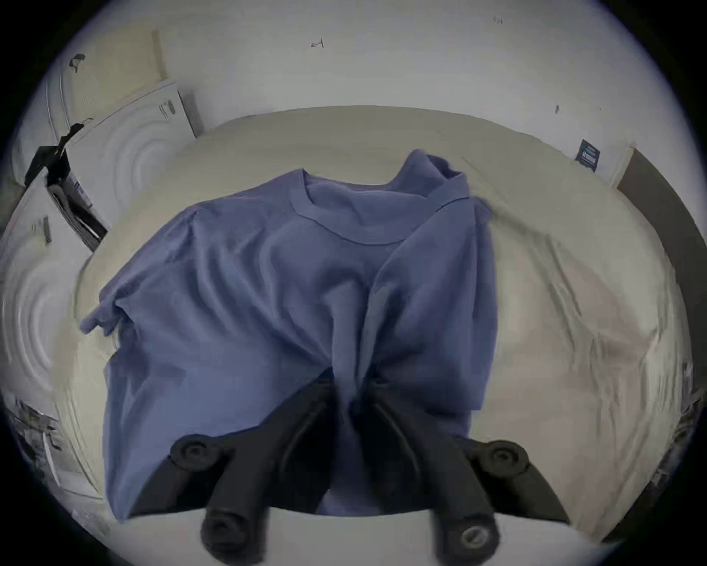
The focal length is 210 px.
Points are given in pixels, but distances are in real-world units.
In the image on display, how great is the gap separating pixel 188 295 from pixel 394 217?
0.186 meters

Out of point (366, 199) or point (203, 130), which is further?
point (203, 130)

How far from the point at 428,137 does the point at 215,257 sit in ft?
1.271

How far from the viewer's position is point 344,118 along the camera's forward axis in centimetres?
40.5

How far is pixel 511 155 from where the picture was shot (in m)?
0.298

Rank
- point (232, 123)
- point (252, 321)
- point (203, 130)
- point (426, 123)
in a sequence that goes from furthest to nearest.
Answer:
point (203, 130), point (232, 123), point (426, 123), point (252, 321)

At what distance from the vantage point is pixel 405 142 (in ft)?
0.927

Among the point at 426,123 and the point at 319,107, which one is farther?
the point at 319,107

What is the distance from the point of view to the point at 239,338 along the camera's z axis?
4.85 inches

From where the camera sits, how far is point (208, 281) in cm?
14.4

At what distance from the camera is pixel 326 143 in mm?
285

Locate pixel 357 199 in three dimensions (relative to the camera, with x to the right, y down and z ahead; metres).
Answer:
(0.003, -0.072, 0.169)

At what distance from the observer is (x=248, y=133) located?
1.339 ft

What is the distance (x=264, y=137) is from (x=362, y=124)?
0.210 m

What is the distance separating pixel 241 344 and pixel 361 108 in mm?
739

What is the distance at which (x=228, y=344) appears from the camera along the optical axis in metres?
0.121

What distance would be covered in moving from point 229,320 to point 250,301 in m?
0.021

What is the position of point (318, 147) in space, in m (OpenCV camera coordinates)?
(-0.054, -0.209, 0.274)

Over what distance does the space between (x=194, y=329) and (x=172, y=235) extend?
141 millimetres

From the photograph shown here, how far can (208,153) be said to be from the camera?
357mm

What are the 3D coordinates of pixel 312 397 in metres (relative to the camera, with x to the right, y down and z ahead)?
(-0.018, 0.048, 0.079)

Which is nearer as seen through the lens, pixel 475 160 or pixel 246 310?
pixel 246 310

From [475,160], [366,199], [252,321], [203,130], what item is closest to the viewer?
[252,321]
